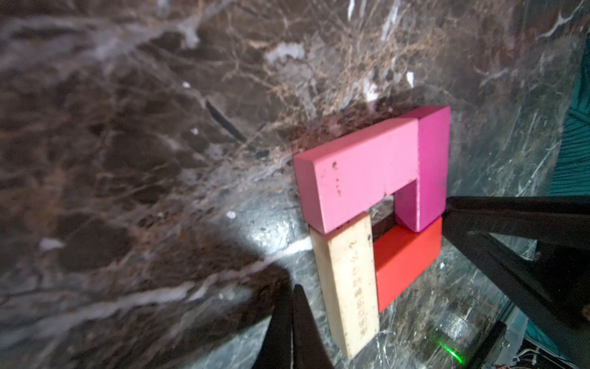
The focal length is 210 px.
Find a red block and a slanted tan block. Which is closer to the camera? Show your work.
Red block: at (404, 250), depth ~ 11.3 cm
Slanted tan block: at (343, 250), depth ~ 8.9 cm
Depths: 8.9 < 11.3
Closer to the camera: slanted tan block
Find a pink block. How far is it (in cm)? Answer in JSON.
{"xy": [355, 169], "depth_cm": 8.1}
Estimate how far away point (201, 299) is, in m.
0.077
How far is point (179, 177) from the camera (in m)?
0.065
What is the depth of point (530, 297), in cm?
10.6
